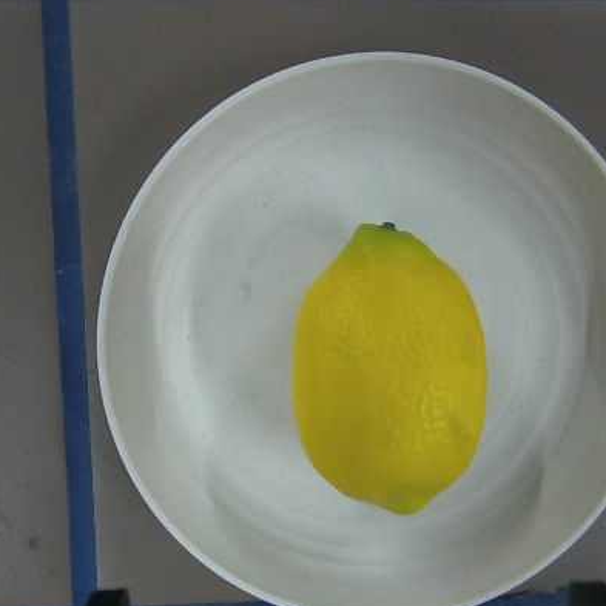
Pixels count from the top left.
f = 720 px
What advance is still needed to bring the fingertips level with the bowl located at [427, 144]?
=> about 4.5 inches
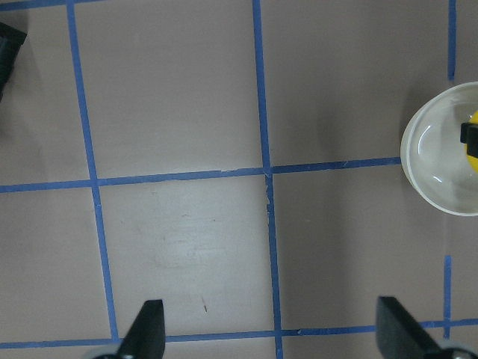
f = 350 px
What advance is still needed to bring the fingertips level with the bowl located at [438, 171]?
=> about 12.1 inches
